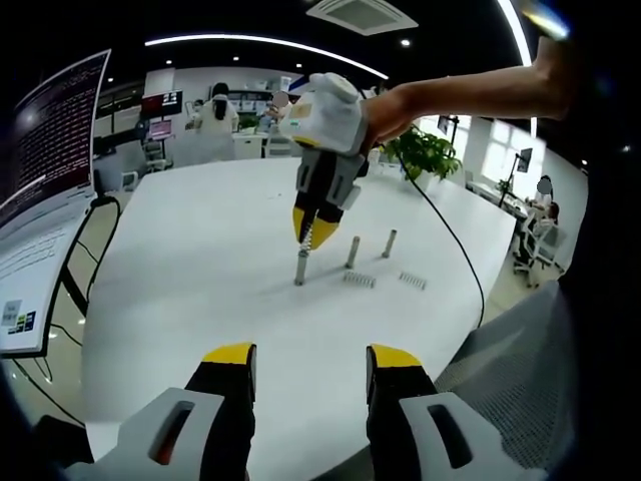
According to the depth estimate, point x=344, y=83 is 0.15 meters from the camera.
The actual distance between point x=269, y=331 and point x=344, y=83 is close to 0.28 meters.
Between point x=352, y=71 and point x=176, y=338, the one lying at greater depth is point x=352, y=71.
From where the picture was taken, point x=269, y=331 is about 0.24 meters away.
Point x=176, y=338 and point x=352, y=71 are 6.70 meters apart.
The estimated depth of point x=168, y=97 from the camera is 1.89 meters.
